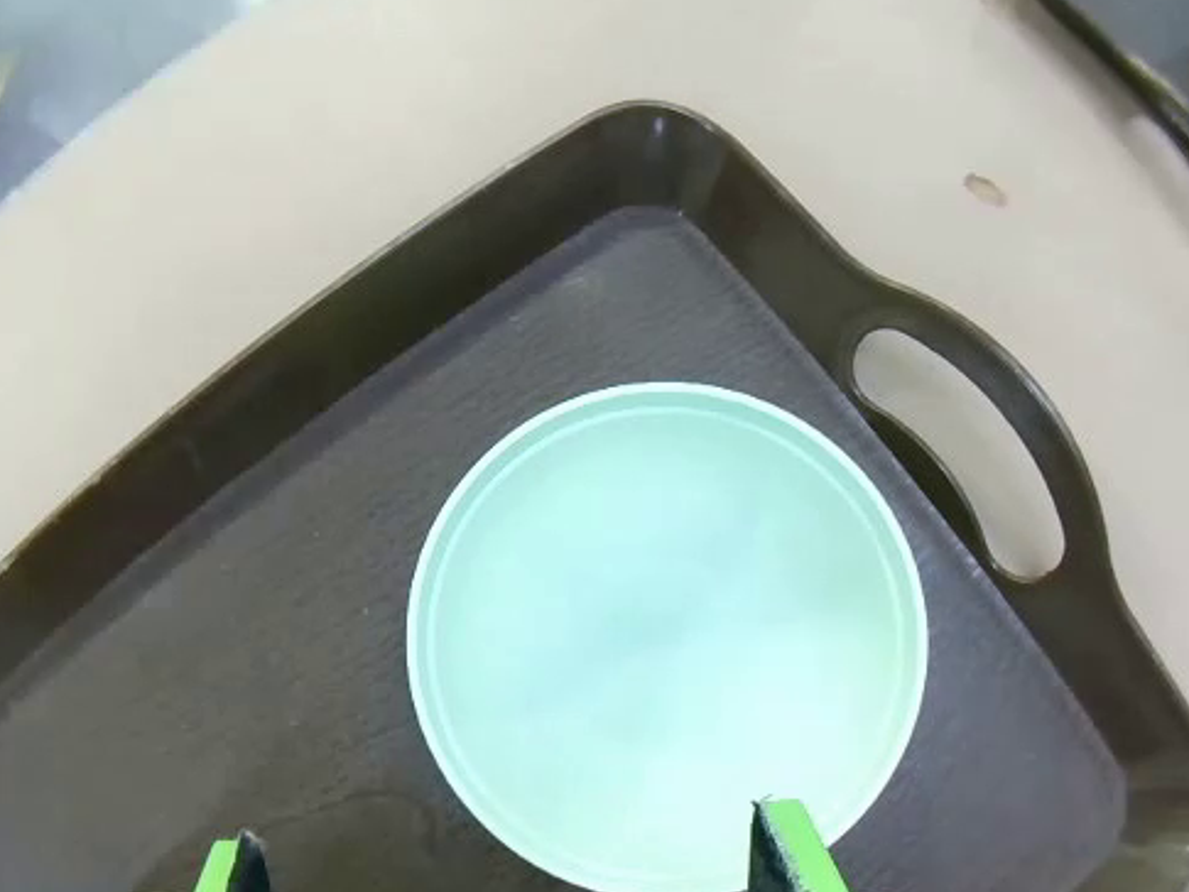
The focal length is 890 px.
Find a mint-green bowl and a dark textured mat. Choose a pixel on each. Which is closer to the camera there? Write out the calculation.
Mint-green bowl: pixel (665, 640), depth ≈ 19.8 cm
Dark textured mat: pixel (189, 680), depth ≈ 24.7 cm
Comparison: 19.8 < 24.7
Answer: mint-green bowl
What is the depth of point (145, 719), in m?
0.246
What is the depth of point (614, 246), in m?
0.263
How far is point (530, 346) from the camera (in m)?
0.259
